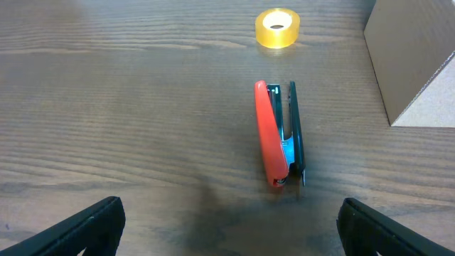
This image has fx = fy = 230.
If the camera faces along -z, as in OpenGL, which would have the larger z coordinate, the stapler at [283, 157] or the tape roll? the stapler
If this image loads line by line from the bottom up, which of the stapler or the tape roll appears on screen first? the stapler
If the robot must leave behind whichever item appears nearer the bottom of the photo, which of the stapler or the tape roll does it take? the tape roll
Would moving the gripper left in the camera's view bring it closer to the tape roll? no
